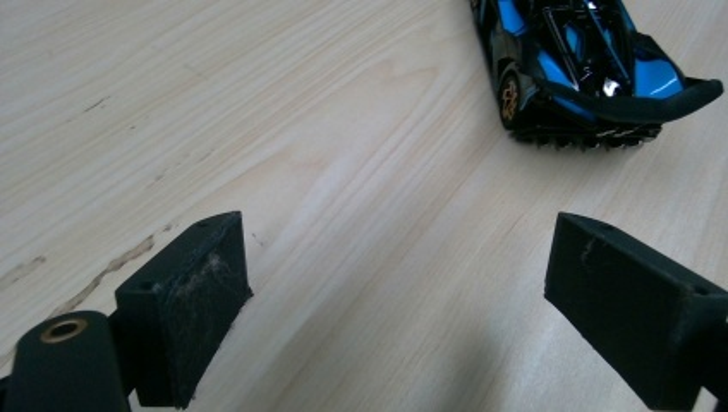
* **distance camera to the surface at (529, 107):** 15 centimetres
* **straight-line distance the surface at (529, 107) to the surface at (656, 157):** 7 centimetres
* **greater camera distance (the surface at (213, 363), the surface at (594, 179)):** the surface at (594, 179)
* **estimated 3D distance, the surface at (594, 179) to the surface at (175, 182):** 17 centimetres
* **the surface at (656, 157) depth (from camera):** 16 centimetres
